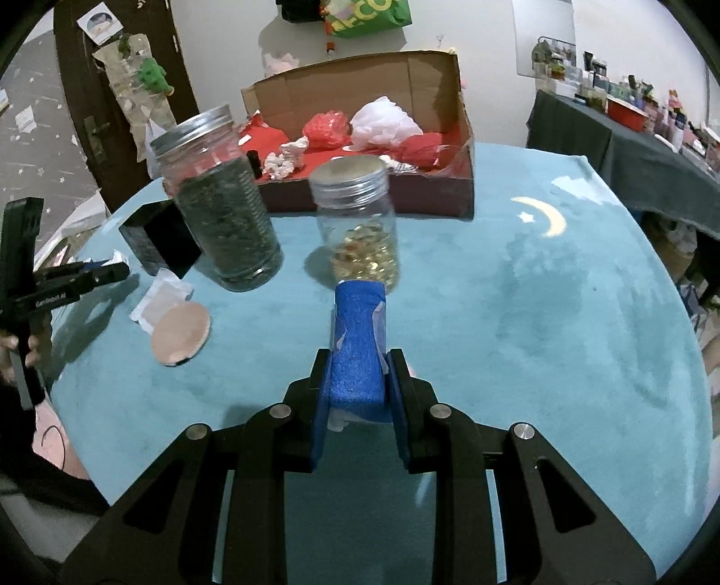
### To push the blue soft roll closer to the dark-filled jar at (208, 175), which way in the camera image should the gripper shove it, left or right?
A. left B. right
A

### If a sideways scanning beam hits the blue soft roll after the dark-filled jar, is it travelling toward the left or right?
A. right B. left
A

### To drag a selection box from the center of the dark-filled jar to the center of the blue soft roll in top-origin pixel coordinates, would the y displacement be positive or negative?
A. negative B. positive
B

